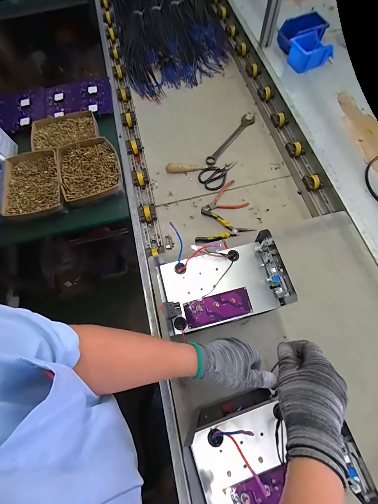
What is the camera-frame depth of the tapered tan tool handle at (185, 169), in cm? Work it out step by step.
Opposite edges: (165, 168), (206, 168)
Actual span across the line of sight ≈ 14.7 cm
Span in the image = 206 - 165 = 41 px
Focal length ≈ 230 px
Distance = focal length × actual span / span in the image = 230 × 14.7 / 41 = 82.5 cm
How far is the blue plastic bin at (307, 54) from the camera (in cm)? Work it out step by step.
Opposite edges: (288, 63), (332, 45)
Actual span across the line of sight ≈ 18.6 cm
Span in the image = √((332 - 288)² + (63 - 45)²) = 48 px
Distance = focal length × actual span / span in the image = 230 × 18.6 / 48 = 89.1 cm
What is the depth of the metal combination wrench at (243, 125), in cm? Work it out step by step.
Opposite edges: (254, 114), (206, 164)
Actual span across the line of sight ≈ 26.7 cm
Span in the image = √((254 - 206)² + (164 - 114)²) = 69 px
Distance = focal length × actual span / span in the image = 230 × 26.7 / 69 = 89.0 cm
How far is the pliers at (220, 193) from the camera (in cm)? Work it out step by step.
Opposite edges: (202, 208), (249, 203)
Actual span across the line of sight ≈ 16.1 cm
Span in the image = √((249 - 202)² + (208 - 203)²) = 47 px
Distance = focal length × actual span / span in the image = 230 × 16.1 / 47 = 78.8 cm
